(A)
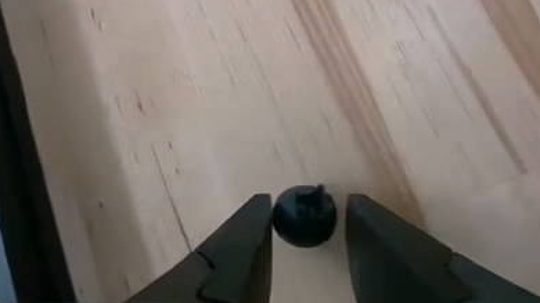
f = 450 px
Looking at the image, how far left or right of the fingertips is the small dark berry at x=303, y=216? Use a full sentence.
The sideways correction needed to align the end effector with the small dark berry at x=303, y=216 is 0.4 centimetres left.
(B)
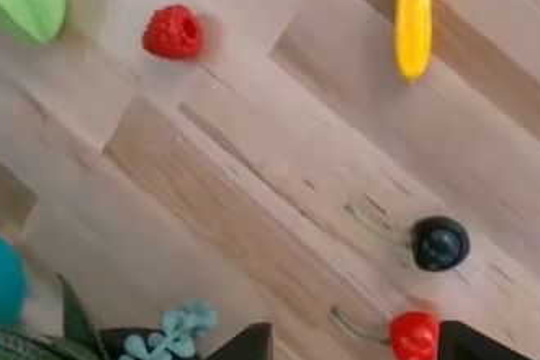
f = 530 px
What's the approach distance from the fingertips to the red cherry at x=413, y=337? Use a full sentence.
Along where the gripper points, the separation between its tips and the red cherry at x=413, y=337 is 11.2 centimetres.
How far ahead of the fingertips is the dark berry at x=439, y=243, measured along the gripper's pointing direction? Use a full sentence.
The forward distance from the fingertips along the approach axis to the dark berry at x=439, y=243 is 11.0 centimetres.
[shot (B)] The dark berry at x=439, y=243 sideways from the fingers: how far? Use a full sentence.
The horizontal offset in the image from the tool tip to the dark berry at x=439, y=243 is 4.2 centimetres right.
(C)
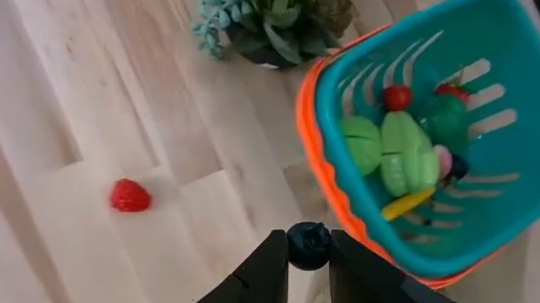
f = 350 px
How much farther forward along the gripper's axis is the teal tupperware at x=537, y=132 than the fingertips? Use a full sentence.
For the fingertips to be even with the teal tupperware at x=537, y=132, the arm must advance 21.0 centimetres.
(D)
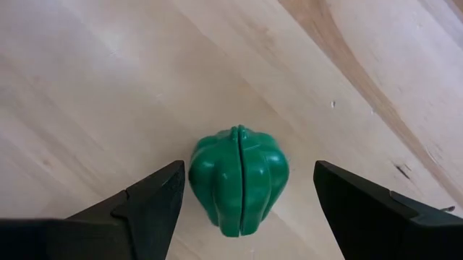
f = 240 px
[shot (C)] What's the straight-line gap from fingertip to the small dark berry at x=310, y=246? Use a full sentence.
The distance from the fingertips to the small dark berry at x=310, y=246 is 0.7 centimetres.
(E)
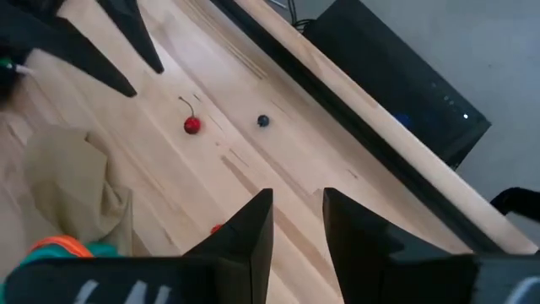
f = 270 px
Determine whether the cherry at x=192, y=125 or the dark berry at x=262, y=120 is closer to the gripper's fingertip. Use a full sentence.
Comparing the cherry at x=192, y=125 with the dark berry at x=262, y=120, the fingertips are nearer to the dark berry.
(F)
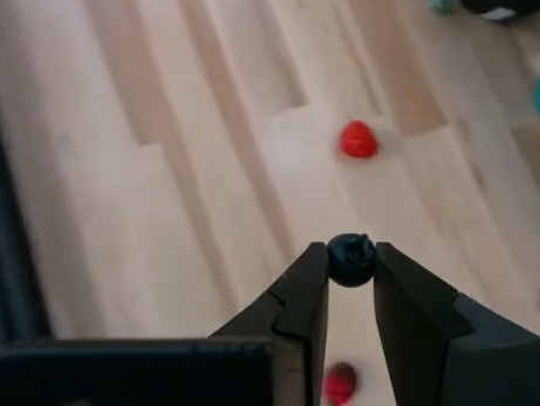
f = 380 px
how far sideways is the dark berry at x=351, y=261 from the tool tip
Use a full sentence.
The lateral move that lines the hand up with the dark berry at x=351, y=261 is 0.2 centimetres left.
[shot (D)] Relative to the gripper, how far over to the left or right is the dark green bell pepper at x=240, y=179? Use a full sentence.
Centering the tool tip on the dark green bell pepper at x=240, y=179 calls for a sideways translation of 0.7 centimetres left.
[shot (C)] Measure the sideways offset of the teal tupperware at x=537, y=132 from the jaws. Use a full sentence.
The arm's lateral step to align the jaws with the teal tupperware at x=537, y=132 is 21.7 centimetres right.
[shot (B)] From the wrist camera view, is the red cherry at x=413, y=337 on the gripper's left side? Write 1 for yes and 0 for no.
0
